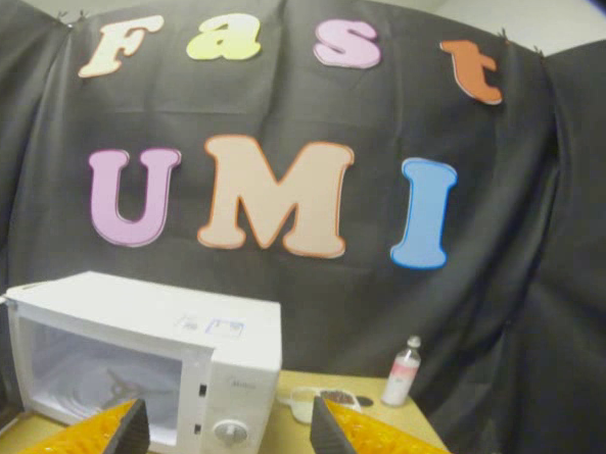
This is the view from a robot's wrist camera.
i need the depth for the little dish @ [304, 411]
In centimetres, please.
59.4
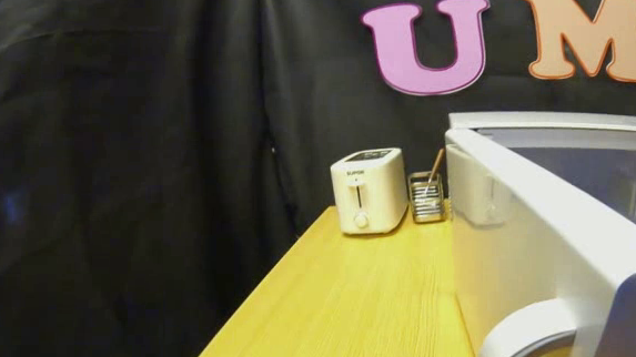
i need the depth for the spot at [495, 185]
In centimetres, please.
19.2
